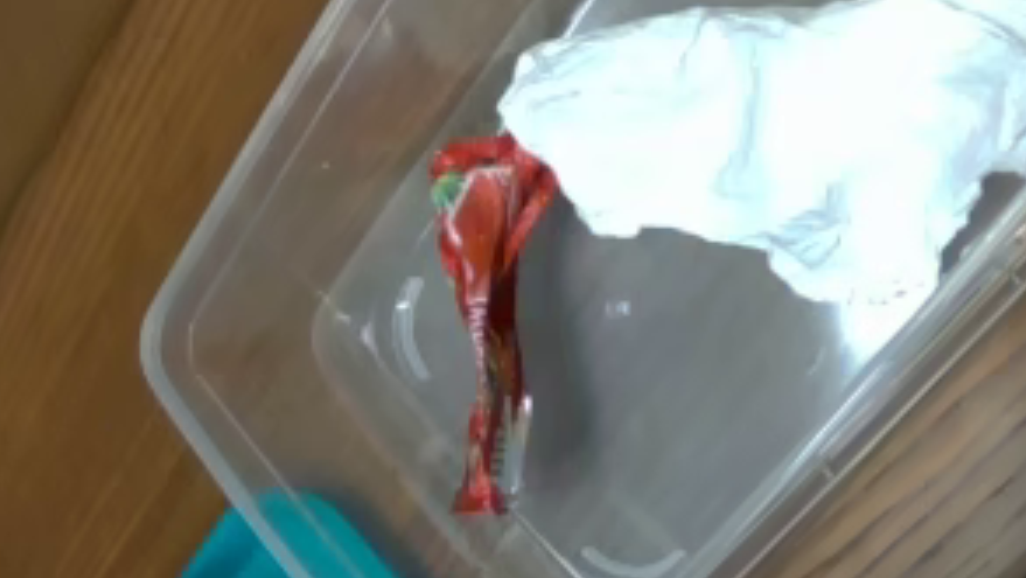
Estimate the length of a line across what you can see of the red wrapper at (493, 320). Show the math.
Physical size ≈ 13.2 cm
Endpoints: (493, 138), (493, 513)
Size in pixels = 513 − 138 = 375 px
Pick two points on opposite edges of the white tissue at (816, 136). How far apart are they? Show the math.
Physical size ≈ 9.4 cm
Endpoints: (759, 13), (892, 299)
Size in pixels = √((892 − 759)² + (299 − 13)²) = 315 px
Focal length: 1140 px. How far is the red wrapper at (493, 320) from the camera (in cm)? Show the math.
Distance from the camera = focal length × physical size / size in pixels = 1140 × 13.2 / 375 = 40.1 cm
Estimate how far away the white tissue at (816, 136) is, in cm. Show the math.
Distance from the camera = focal length × physical size / size in pixels = 1140 × 9.4 / 315 = 34.0 cm
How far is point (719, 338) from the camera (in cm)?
38.9
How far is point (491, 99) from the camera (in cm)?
41.8
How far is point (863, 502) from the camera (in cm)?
37.1
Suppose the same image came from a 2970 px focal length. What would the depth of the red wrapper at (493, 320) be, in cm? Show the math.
Distance from the camera = focal length × physical size / size in pixels = 2970 × 13.2 / 375 = 104.5 cm
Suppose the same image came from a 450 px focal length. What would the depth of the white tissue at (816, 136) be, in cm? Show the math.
Distance from the camera = focal length × physical size / size in pixels = 450 × 9.4 / 315 = 13.4 cm
